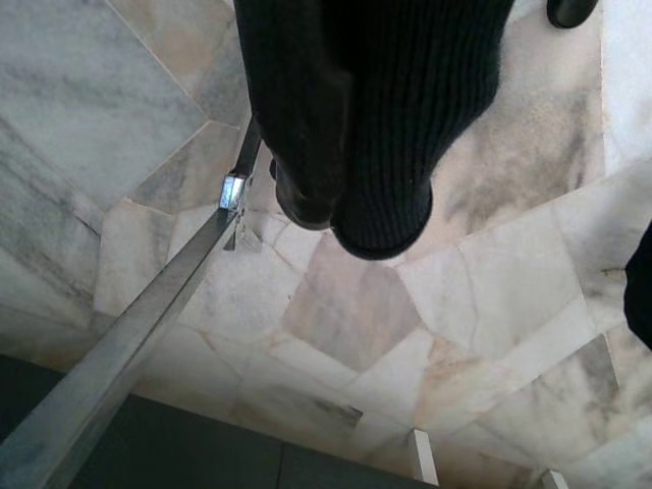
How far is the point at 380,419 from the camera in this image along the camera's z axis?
3.194 feet

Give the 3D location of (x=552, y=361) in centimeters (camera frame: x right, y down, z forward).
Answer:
(50.6, 24.2, 89.2)

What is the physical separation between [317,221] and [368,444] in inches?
41.44

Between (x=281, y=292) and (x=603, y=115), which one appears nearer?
(x=603, y=115)

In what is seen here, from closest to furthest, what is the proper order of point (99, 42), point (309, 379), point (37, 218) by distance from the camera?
point (99, 42) → point (37, 218) → point (309, 379)

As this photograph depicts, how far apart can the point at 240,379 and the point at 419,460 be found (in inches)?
17.56

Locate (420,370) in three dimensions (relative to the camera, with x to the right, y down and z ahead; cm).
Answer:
(21.4, 26.6, 90.8)

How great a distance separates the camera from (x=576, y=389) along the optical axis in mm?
924

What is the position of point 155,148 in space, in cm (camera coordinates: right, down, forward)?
(-29.2, -17.9, 69.7)

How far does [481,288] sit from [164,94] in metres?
0.681

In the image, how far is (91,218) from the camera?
76.4 centimetres

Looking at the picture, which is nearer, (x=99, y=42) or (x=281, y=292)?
(x=99, y=42)

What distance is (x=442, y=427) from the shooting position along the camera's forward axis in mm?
984

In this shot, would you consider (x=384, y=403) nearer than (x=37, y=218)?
No

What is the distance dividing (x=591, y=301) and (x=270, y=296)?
656 mm

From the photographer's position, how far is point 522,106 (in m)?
0.651

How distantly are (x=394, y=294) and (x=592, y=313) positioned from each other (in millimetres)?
418

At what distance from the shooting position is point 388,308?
838mm

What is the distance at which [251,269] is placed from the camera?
2.633ft

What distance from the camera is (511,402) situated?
0.946 metres

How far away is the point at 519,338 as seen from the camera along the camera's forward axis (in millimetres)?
867

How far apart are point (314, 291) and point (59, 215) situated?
50.7 centimetres

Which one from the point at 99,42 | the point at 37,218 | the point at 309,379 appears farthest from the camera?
the point at 309,379
